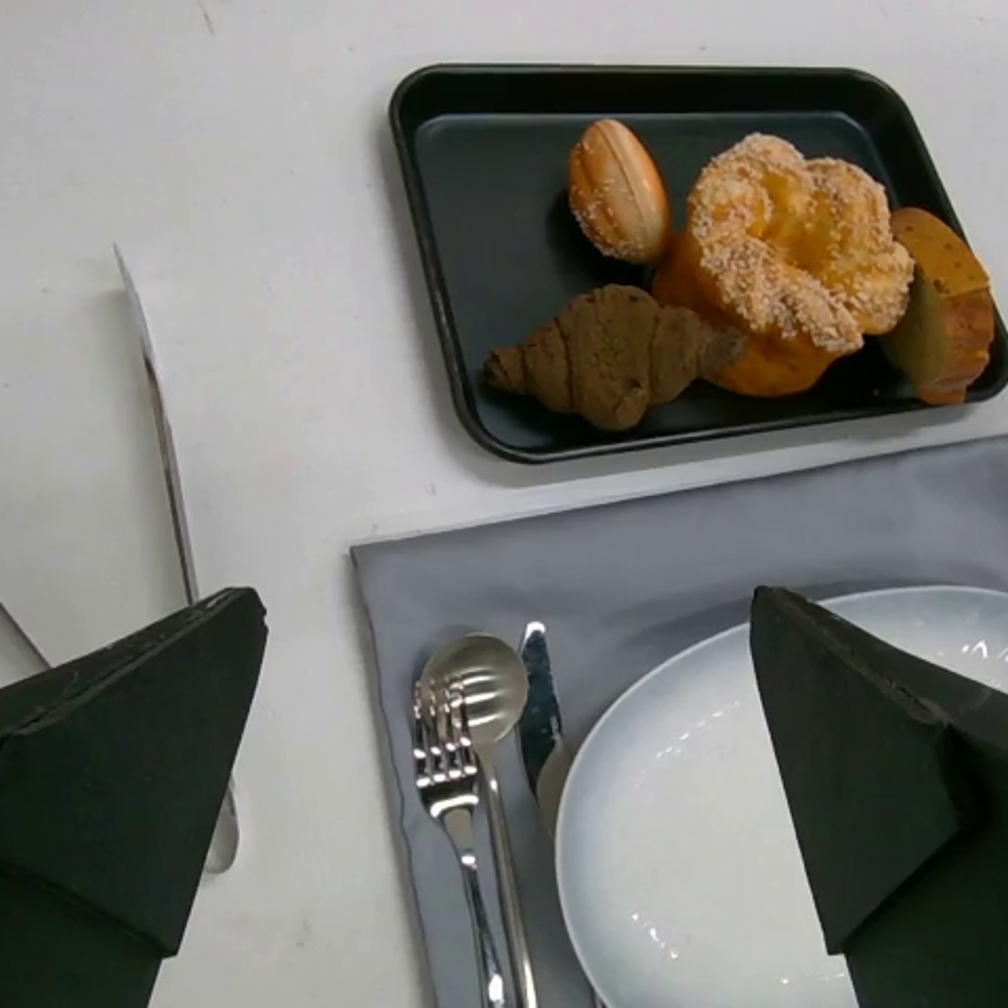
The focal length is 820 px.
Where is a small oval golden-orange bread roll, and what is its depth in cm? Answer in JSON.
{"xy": [618, 194], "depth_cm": 42.3}
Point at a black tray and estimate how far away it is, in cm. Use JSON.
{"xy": [488, 135], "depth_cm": 47.7}
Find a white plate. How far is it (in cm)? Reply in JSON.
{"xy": [683, 880], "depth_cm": 35.6}
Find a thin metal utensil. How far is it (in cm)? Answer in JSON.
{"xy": [446, 761], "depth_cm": 34.8}
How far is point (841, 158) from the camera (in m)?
0.54
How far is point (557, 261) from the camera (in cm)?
45.7
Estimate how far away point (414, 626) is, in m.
0.36
